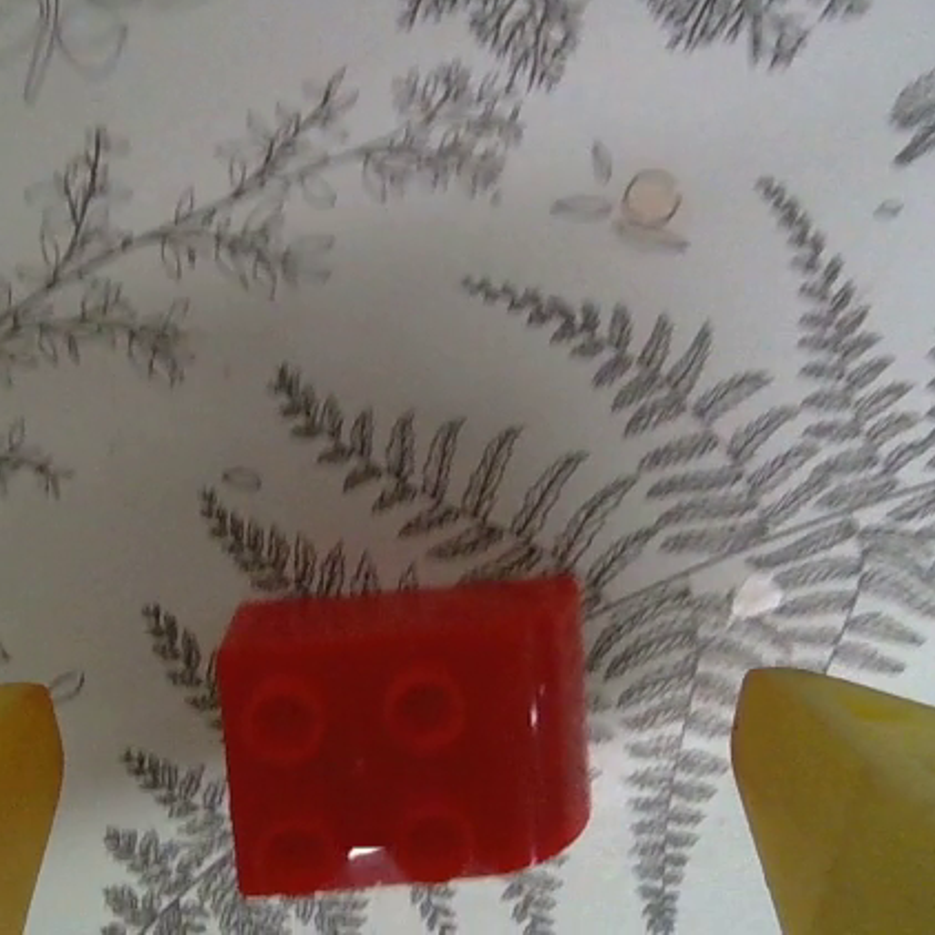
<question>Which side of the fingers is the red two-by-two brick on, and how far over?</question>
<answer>0.001m to the right.</answer>
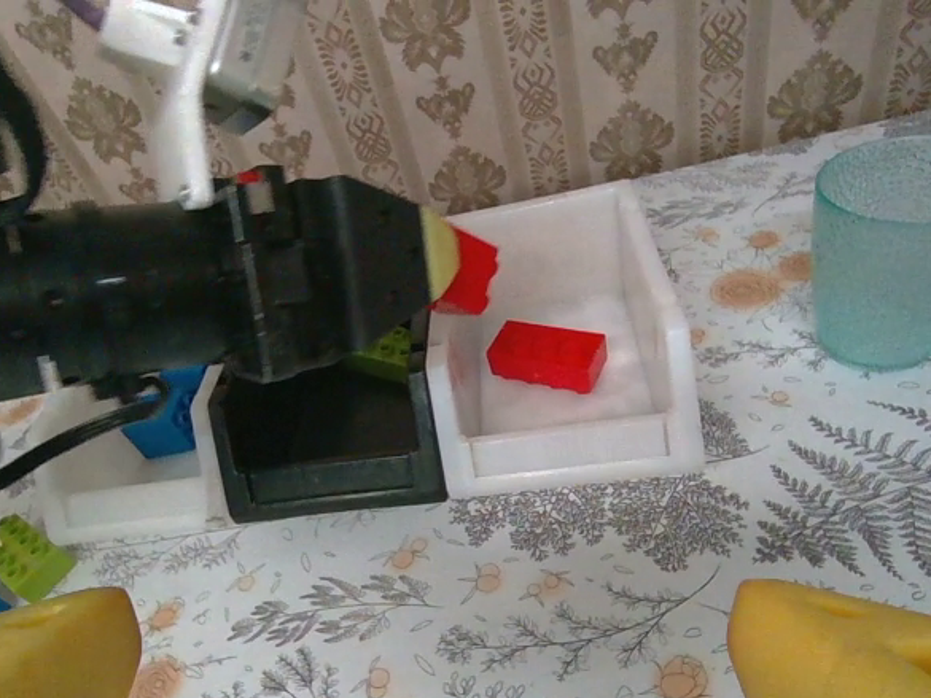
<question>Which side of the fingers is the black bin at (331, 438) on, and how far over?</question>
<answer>0.059m to the left.</answer>
